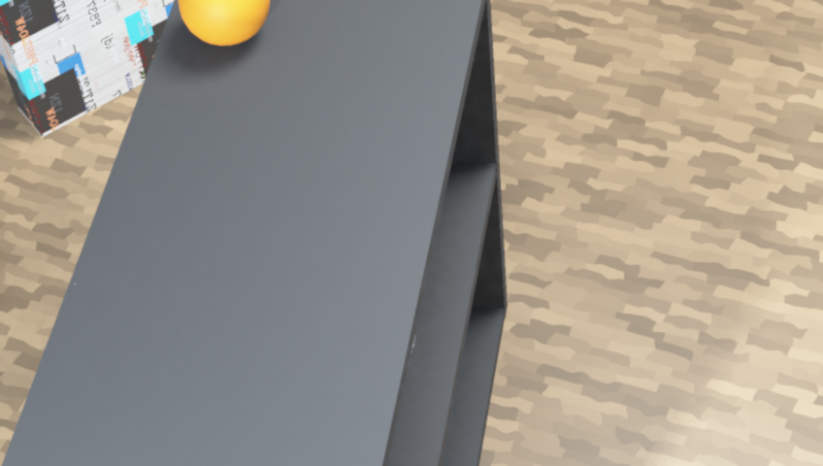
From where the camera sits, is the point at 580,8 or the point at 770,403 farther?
the point at 580,8

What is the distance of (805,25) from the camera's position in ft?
5.977

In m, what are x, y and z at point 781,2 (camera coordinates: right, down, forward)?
(0.387, -0.241, 1.846)

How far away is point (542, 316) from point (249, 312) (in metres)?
0.538

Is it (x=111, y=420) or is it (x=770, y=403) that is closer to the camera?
(x=111, y=420)

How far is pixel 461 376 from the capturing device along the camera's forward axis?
5.104 feet

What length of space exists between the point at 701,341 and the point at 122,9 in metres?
0.658

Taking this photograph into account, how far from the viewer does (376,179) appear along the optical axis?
3.883 feet

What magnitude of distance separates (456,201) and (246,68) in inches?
9.61

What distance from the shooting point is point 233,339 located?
1107 millimetres

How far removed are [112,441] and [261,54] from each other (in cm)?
33.3

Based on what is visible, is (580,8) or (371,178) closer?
(371,178)

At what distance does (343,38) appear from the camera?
1.272m

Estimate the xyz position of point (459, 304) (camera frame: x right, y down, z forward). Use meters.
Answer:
(0.037, 0.055, 1.359)

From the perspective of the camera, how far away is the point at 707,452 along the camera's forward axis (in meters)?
1.504

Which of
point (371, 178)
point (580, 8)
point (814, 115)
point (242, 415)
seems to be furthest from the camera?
point (580, 8)

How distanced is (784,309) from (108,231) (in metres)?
0.688

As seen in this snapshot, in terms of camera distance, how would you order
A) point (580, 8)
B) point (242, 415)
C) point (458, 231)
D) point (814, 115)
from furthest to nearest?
point (580, 8) → point (814, 115) → point (458, 231) → point (242, 415)

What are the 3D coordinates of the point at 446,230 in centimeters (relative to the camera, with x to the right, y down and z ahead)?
(2.8, -0.2, 140.7)

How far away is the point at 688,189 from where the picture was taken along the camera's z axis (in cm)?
169.3

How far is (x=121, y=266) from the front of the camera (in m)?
1.152

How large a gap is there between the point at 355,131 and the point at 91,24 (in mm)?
618

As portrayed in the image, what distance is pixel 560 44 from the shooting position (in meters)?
1.831
